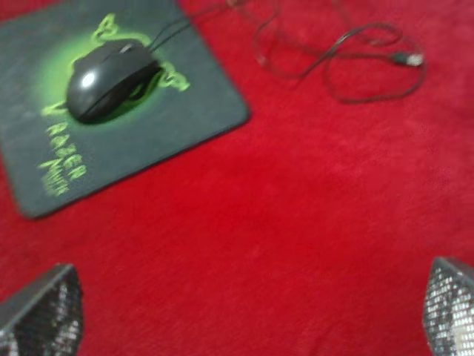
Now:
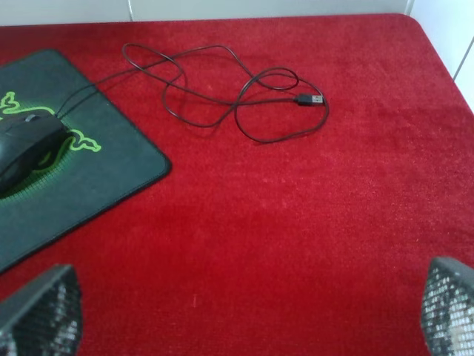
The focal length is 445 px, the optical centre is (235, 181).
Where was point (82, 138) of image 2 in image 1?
[171, 74]
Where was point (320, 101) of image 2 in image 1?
[417, 62]
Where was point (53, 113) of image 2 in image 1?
[147, 44]
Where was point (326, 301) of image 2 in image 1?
[381, 274]
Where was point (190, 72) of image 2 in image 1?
[284, 13]
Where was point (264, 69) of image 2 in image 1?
[362, 18]
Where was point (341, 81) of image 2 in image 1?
[446, 41]
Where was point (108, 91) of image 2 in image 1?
[201, 26]
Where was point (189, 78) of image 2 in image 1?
[282, 21]
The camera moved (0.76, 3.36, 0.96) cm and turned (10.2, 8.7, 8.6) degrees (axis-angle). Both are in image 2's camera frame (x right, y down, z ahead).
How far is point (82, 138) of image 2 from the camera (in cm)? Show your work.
Match in image 1: (171, 74)
Lens distortion: small
Corrected for the turn = (171, 74) rotated by (-10.2, -8.7, -8.6) degrees = (93, 169)
Shift in y = 169 - 138 = 31 px
Pixels from centre = 169 - 181 = -12 px
Depth = (focal length × move down - pixels from centre × move ahead) / shift = (445 × 3.36 - (-12) × 0.96) / 31 = (1495.2 - (-11.52)) / 31 = 1506.72 / 31 = 48.6 cm
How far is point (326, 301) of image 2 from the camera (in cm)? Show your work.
Match in image 1: (381, 274)
Lens distortion: small
Corrected for the turn = (381, 274) rotated by (-10.2, -8.7, -8.6) degrees = (333, 336)
Shift in y = 336 - 301 = 35 px
Pixels from centre = 336 - 181 = 155 px
Depth = (focal length × move down - pixels from centre × move ahead) / shift = (445 × 3.36 - 155 × 0.96) / 35 = (1495.2 - 148.8) / 35 = 1346.4 / 35 = 38.5 cm
